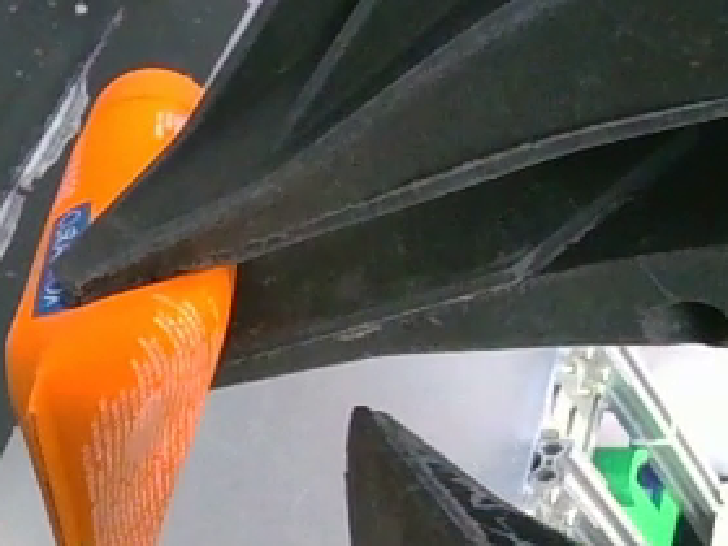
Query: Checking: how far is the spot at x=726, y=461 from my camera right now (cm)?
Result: 108.0 cm
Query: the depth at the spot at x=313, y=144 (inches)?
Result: 5.5 in
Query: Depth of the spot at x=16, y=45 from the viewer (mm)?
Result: 463 mm
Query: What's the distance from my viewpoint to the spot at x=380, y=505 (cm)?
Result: 12.8 cm
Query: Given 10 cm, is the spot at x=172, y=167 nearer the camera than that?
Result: nope
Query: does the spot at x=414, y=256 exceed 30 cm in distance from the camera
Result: nope
